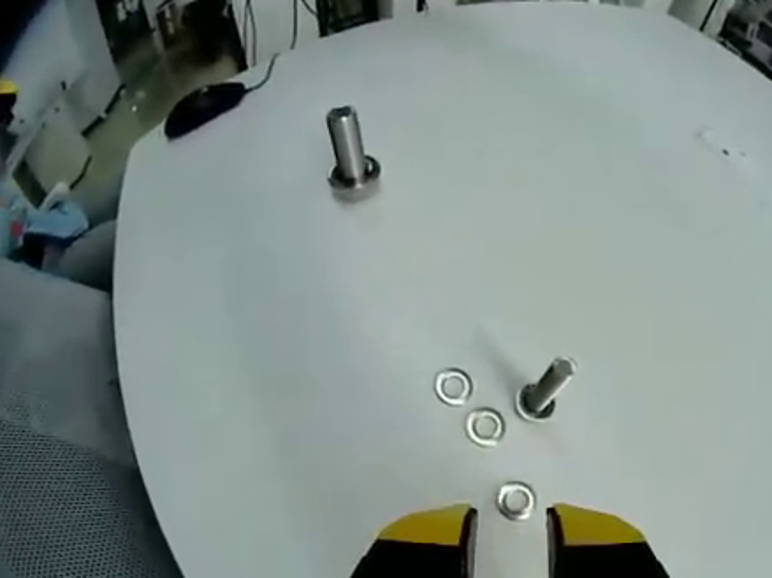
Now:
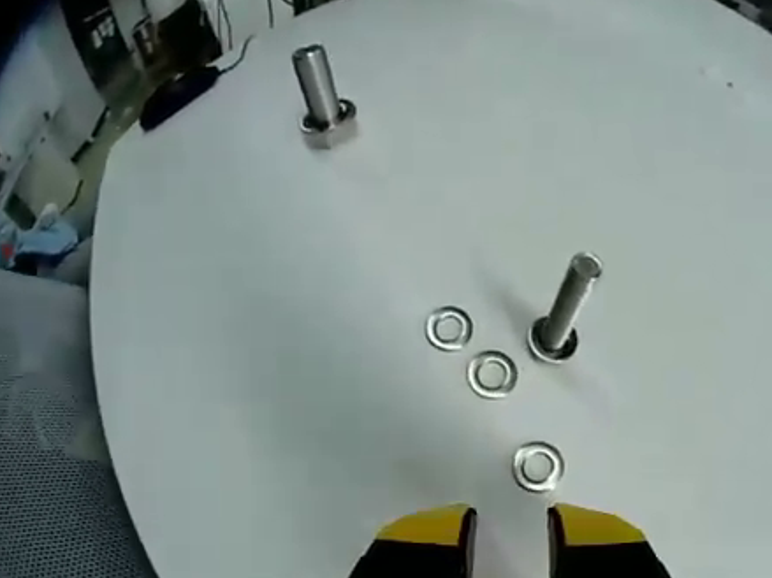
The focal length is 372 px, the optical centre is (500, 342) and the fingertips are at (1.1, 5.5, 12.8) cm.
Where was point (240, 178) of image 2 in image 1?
[267, 216]
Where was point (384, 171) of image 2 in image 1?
[403, 234]
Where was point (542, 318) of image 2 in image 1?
[530, 385]
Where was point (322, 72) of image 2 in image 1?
[353, 135]
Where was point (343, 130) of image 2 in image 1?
[368, 188]
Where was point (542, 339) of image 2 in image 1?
[527, 403]
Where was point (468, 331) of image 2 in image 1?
[469, 390]
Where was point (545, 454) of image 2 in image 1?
[523, 491]
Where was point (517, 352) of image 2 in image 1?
[507, 410]
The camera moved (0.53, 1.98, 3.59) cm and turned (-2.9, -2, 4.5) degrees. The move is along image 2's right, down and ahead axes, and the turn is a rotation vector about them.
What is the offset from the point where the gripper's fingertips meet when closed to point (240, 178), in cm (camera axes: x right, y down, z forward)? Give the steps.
Match in image 1: (267, 216)
Lens distortion: too large to triangulate
Depth ≈ 18.1 cm
Right of the camera ≈ -17.0 cm
Down from the camera ≈ -10.8 cm
Offset = (right, down, depth) − fingertips = (-17.0, -10.8, 18.1) − (1.1, 5.5, 12.8) = (-18.1, -16.3, 5.3) cm
Between the fingers? no
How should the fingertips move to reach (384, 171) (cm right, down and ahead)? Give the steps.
Match in image 1: (403, 234)
Lens distortion: too large to triangulate
Depth ≈ 18.2 cm
Right of the camera ≈ -6.4 cm
Down from the camera ≈ -9.5 cm
Offset = (right, down, depth) − fingertips = (-6.4, -9.5, 18.2) − (1.1, 5.5, 12.8) = (-7.5, -15.0, 5.4) cm
Between the fingers? no
